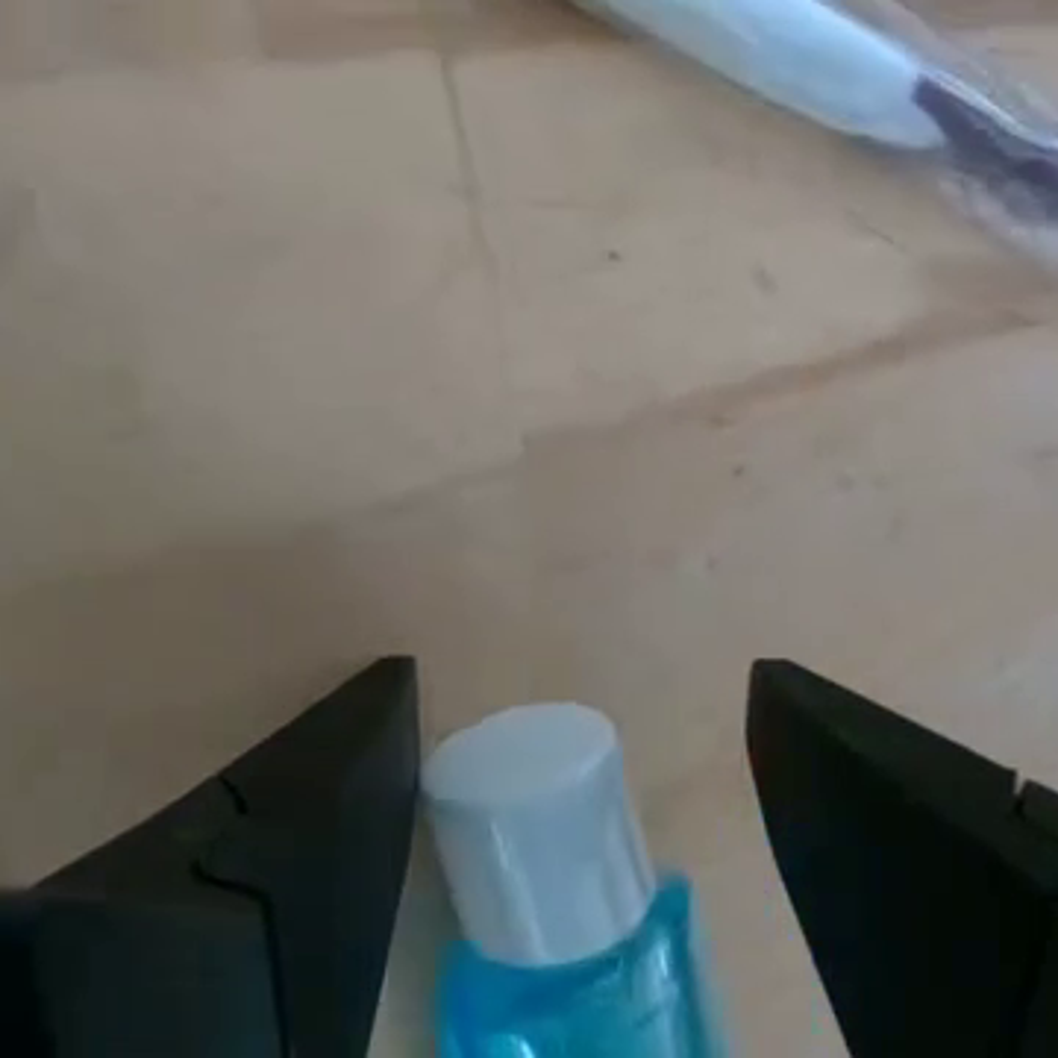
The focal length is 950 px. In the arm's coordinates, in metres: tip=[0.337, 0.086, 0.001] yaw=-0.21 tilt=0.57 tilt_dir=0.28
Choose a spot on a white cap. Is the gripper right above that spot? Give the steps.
White cap: pixel (527, 839)
Going straight down, the gripper lands at: (559, 688)
Offset right in the image ≈ -0.013 m
Offset up in the image ≈ -0.010 m
Image right, in the arm's axes = (cos(yaw), sin(yaw)) = (cos(-0.21), sin(-0.21)) = (0.978, -0.208)
Image up, in the arm's axes = (-sin(yaw), cos(yaw)) = (0.208, 0.978)
Move = offset right × image right + offset up × image up = -0.013 × (0.978, -0.208) + (-0.010) × (0.208, 0.978) = (-0.015, -0.007) m
Goal = tip + move = (0.337, 0.086) + (-0.015, -0.007) = (0.322, 0.079) m
Distance to move = √((-0.015)² + (-0.007)²) = 0.017 m
Lined up (within 0.02 m)? 0.017 < 0.02, so yes
